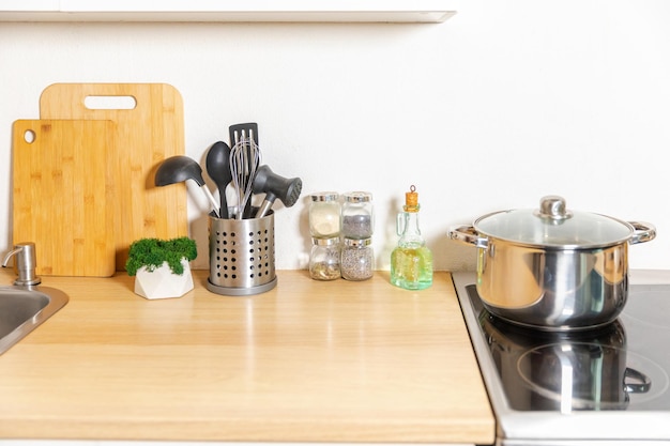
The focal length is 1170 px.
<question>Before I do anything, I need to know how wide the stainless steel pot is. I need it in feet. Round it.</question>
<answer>1 ft</answer>
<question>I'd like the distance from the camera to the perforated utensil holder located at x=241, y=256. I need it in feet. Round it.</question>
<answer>6 ft</answer>
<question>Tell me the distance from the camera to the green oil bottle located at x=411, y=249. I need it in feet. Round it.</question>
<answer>6 ft</answer>
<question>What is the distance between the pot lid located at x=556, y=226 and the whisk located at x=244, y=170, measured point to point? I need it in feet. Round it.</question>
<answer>2 ft</answer>
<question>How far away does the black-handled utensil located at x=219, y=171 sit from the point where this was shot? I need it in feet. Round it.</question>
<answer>7 ft</answer>
